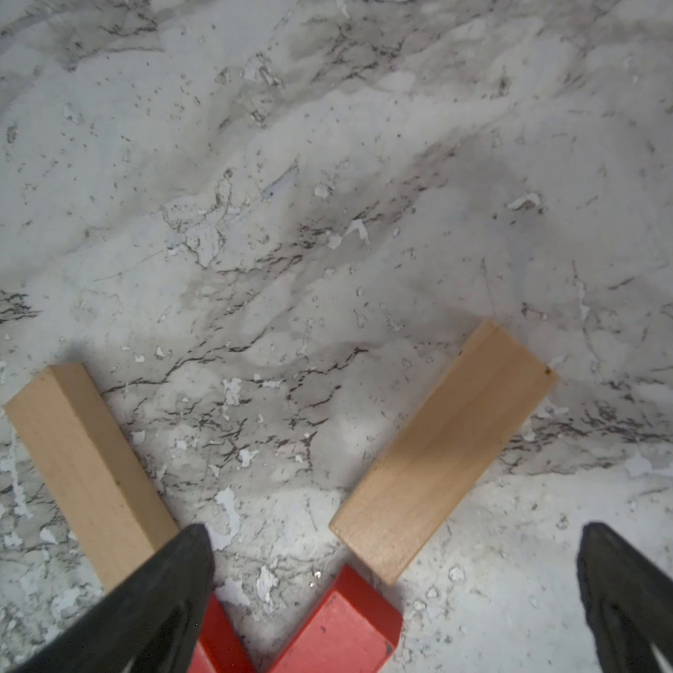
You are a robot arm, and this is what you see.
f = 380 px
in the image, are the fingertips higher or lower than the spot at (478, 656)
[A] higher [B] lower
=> [A] higher
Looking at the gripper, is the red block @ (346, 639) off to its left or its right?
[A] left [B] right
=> [A] left
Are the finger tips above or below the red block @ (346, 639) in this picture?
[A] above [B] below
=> [A] above
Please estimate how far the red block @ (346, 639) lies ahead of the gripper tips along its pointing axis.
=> 0.012 m
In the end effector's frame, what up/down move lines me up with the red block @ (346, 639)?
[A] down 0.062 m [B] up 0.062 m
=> [A] down 0.062 m
